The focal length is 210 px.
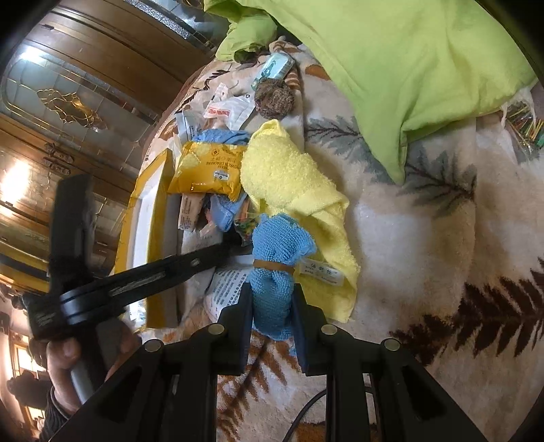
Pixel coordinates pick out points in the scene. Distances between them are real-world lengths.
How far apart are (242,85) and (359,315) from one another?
409 millimetres

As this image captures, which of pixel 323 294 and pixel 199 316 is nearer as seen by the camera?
pixel 323 294

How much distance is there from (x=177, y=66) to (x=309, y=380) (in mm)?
1226

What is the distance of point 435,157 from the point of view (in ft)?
0.38

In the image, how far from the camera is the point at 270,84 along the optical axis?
20.3 cm

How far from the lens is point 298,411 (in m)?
0.12

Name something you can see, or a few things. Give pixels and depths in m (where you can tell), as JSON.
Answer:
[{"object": "leaf-patterned rug", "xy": [442, 272], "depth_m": 0.097}, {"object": "brown knitted ball", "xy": [273, 99], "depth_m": 0.192}, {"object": "yellow towel", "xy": [292, 190], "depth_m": 0.137}, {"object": "lime green pillow", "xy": [408, 68]}, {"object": "brown band", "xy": [273, 266]}]

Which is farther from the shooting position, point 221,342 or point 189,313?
point 189,313

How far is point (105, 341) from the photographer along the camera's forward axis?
0.10 metres

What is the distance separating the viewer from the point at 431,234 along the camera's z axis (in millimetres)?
108

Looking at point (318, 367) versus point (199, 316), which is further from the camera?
point (199, 316)

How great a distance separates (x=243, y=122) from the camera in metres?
0.26

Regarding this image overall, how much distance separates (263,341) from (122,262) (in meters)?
0.35

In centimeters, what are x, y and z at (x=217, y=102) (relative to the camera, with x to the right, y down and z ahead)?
(-8.3, -20.8, 27.8)

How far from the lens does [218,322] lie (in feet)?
0.27

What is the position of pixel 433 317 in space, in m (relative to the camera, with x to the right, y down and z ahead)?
(0.104, 0.053, 0.093)

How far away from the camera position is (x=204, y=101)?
403mm

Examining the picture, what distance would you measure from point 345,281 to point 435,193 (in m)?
0.09
